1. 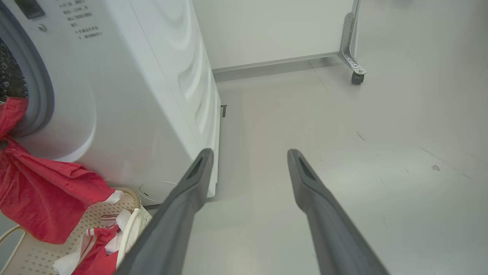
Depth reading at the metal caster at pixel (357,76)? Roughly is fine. around 744 mm
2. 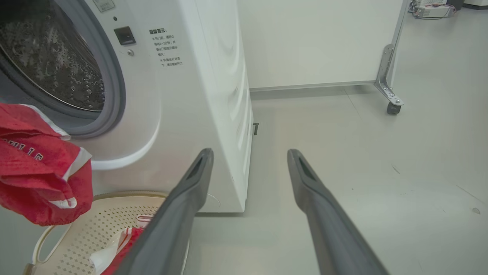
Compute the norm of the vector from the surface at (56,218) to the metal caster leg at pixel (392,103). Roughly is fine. around 988 mm
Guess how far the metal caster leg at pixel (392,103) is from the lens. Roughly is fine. around 722 mm
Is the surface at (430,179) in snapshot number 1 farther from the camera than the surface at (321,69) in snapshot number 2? no
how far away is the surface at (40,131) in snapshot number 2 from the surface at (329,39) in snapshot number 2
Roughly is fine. around 881 mm
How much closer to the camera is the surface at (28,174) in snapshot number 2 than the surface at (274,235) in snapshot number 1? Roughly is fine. 177 mm
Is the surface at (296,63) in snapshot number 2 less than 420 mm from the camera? no
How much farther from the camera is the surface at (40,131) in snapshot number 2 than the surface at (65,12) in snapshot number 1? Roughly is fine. 68 mm
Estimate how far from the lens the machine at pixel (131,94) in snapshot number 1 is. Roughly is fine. around 252 mm
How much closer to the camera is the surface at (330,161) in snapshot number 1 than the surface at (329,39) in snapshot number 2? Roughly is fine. 241 mm
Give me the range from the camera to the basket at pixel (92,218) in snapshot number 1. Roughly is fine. around 425 mm
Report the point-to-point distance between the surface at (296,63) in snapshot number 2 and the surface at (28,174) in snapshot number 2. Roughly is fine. around 859 mm
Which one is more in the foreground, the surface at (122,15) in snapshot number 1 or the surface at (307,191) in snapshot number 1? the surface at (307,191) in snapshot number 1
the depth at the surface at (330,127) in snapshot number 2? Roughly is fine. around 736 mm
